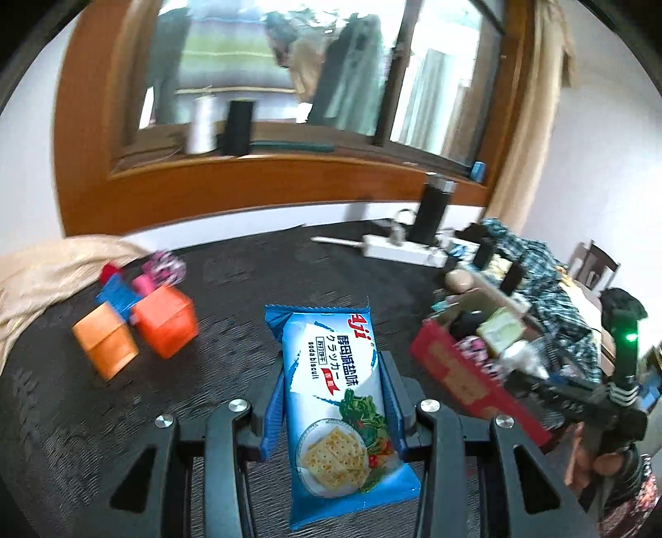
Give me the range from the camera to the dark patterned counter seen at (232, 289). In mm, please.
About 350 mm.
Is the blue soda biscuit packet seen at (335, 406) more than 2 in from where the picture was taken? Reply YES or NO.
YES
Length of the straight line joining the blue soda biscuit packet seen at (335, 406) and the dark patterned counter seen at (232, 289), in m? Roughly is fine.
About 0.30 m.
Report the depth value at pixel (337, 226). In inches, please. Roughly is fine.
That's 24 in.
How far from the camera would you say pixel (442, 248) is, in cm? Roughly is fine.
The camera is 63 cm from pixel (442, 248).
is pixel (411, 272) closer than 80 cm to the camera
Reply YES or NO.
YES
